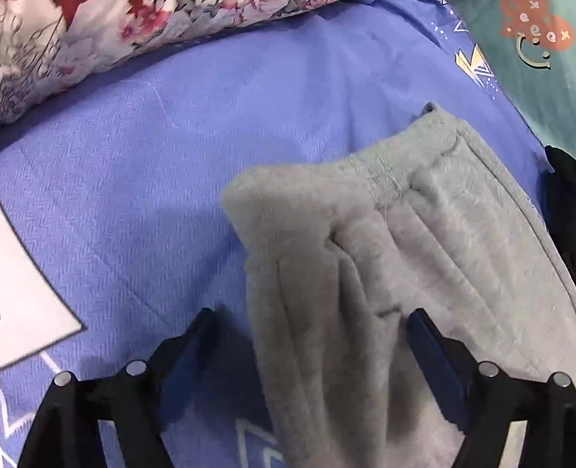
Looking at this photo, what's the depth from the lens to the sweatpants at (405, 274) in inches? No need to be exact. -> 5
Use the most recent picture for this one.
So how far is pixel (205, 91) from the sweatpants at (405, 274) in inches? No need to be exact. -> 6
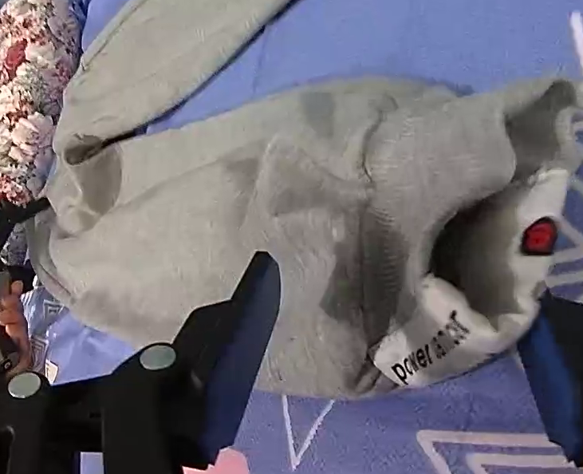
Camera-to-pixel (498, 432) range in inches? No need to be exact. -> 5
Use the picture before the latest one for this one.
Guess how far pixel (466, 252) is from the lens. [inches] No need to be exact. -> 6
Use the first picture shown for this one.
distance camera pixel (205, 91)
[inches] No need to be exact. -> 6
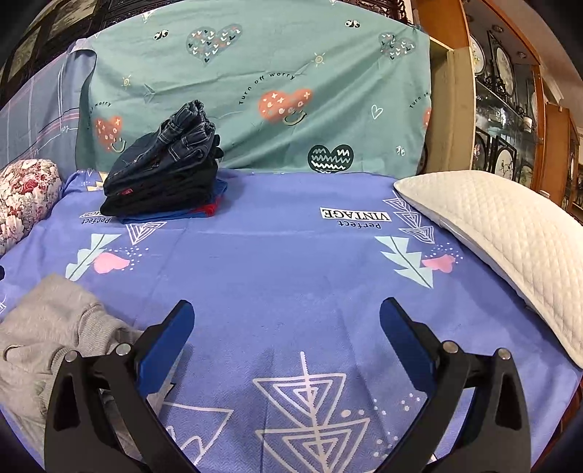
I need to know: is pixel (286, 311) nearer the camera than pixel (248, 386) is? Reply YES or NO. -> NO.
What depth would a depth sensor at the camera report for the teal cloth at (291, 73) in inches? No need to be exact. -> 21
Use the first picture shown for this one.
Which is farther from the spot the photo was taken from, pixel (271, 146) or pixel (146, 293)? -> pixel (271, 146)
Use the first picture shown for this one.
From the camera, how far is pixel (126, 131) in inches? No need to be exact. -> 5
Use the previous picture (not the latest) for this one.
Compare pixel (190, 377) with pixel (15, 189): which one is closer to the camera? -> pixel (190, 377)
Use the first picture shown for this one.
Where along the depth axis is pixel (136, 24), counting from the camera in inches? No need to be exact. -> 5
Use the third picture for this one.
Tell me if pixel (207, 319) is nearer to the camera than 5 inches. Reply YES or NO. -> NO.
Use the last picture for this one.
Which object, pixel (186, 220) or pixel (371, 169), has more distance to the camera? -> pixel (371, 169)
